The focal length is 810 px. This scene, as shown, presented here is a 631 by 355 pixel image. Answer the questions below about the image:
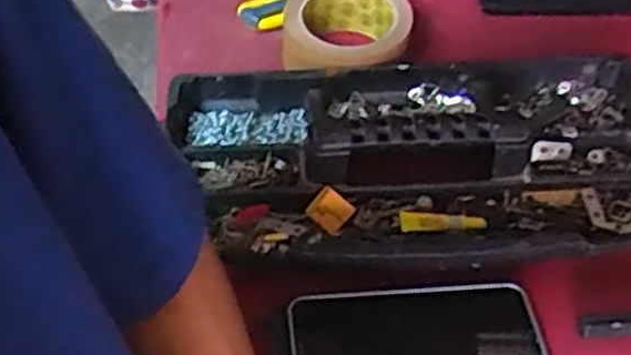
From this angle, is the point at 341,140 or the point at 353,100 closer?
the point at 341,140

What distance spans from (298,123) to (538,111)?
190 mm

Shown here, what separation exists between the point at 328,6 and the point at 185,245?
41.6 centimetres

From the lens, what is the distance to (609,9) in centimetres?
74.2

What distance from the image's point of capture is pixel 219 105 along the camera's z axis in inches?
25.75

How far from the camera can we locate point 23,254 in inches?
9.28

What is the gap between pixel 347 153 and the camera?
1.881 ft

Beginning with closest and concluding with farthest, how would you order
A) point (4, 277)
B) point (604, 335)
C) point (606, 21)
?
point (4, 277) < point (604, 335) < point (606, 21)

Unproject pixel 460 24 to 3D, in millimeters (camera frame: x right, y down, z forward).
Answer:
(135, -144, 774)

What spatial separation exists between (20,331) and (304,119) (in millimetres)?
440

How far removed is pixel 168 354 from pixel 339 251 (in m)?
0.210

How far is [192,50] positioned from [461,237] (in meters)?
0.291

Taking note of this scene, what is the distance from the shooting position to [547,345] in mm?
537

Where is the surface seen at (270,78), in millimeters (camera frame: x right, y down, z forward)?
(-37, -79, 643)

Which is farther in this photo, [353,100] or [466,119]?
[353,100]

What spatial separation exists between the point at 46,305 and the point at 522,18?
0.616 m

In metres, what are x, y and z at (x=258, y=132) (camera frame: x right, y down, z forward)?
(-0.047, -0.037, 0.656)

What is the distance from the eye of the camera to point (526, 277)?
1.850 ft

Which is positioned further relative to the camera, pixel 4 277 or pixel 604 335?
pixel 604 335

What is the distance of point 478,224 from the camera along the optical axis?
0.580m

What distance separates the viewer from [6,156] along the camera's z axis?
0.230 metres

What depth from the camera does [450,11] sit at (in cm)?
77.1

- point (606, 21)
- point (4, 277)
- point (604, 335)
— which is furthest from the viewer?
point (606, 21)
